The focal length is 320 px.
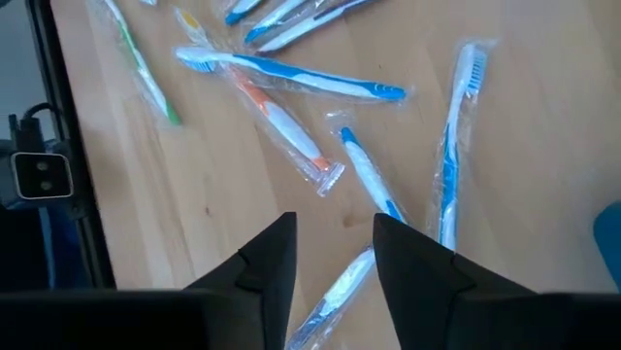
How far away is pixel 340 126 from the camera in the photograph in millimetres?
234

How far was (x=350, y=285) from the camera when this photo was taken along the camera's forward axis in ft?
0.742

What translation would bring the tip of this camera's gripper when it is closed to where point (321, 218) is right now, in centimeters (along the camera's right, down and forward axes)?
(-0.1, 1.5, 13.0)

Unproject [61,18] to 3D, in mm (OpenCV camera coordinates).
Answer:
(-257, -160, 325)

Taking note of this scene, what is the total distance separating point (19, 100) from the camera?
342 millimetres

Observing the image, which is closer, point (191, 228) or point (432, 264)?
point (432, 264)

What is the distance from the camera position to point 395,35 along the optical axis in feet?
0.732

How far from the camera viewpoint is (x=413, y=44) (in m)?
0.219

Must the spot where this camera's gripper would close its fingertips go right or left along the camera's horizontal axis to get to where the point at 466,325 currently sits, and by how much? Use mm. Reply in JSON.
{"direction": "right", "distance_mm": 18}

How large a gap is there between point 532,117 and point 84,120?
0.386m

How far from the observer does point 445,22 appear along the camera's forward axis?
0.213 metres

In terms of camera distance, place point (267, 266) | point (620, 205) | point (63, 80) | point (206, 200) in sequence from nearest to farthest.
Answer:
point (267, 266) → point (620, 205) → point (206, 200) → point (63, 80)

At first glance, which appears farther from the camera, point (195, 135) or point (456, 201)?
point (195, 135)

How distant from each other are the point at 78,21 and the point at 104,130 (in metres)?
0.118

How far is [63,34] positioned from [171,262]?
26.4cm

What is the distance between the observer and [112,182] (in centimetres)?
30.5

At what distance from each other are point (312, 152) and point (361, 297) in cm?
11.2

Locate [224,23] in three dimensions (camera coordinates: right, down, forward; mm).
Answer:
(-70, -125, 263)

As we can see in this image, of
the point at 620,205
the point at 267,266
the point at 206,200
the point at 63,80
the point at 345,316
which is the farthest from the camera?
the point at 63,80

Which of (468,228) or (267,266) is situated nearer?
(267,266)

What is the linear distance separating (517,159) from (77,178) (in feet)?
1.240

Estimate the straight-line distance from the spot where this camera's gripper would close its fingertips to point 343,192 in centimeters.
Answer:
12.5

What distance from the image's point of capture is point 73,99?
0.326 metres

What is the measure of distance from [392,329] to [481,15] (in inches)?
8.73

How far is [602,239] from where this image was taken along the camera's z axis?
7.12 inches

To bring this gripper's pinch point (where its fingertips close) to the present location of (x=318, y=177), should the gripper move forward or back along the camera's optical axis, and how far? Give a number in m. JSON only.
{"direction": "forward", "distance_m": 0.129}

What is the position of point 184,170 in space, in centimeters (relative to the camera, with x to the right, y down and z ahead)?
(-10.9, -0.3, 27.7)
